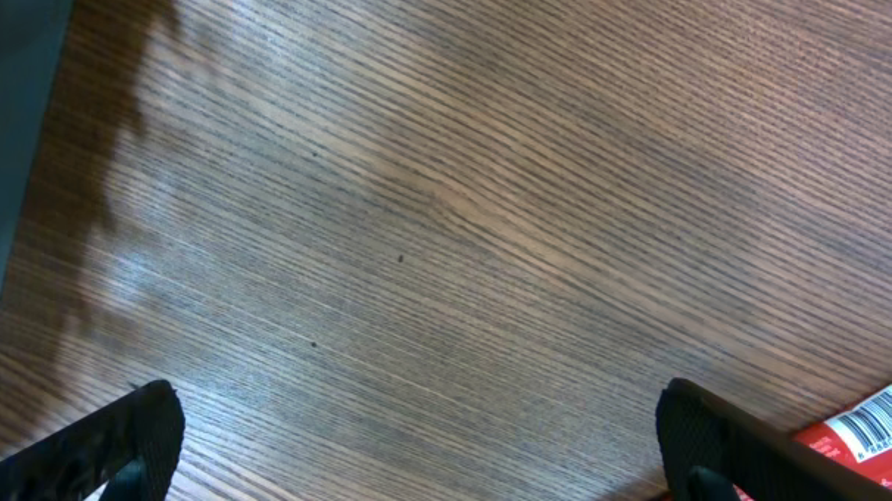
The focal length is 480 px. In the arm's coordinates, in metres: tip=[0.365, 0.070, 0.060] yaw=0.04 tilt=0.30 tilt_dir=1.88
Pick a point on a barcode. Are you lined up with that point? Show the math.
Barcode: at (867, 420)
Going straight down, the gripper lands at: (437, 299)
Gap right in the image: about 0.144 m
Gap up in the image: about -0.036 m
Image right, in the arm's axes = (cos(yaw), sin(yaw)) = (cos(0.04), sin(0.04)) = (0.999, 0.040)
Image up, in the arm's axes = (-sin(yaw), cos(yaw)) = (-0.040, 0.999)
Move = gap right * image right + gap up * image up = 0.144 * (0.999, 0.040) + (-0.036) * (-0.040, 0.999) = (0.145, -0.030) m
Target = tip + move = (0.365, 0.070) + (0.145, -0.030) = (0.510, 0.040) m
Length of the move = sqrt(0.145^2 + (-0.030)^2) = 0.148 m
Lined up (within 0.02 m)? 0.148 >= 0.02, so no
